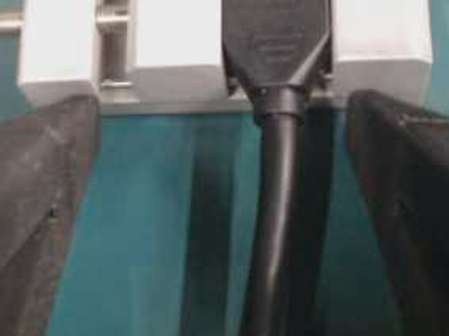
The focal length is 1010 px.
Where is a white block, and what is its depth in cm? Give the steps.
Position in the image: (379, 0)
Edges: (331, 9), (428, 8)
Apparent size = √((428 − 331)² + (9 − 8)²) = 97 px
Physical size ≈ 1.3 cm
Distance = focal length × physical size / apparent size = 1010 × 1.3 / 97 = 13.5 cm
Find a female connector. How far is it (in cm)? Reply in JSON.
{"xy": [275, 0], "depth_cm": 14.4}
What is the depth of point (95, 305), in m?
0.15
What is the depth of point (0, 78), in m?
0.17
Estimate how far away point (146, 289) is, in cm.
15.0
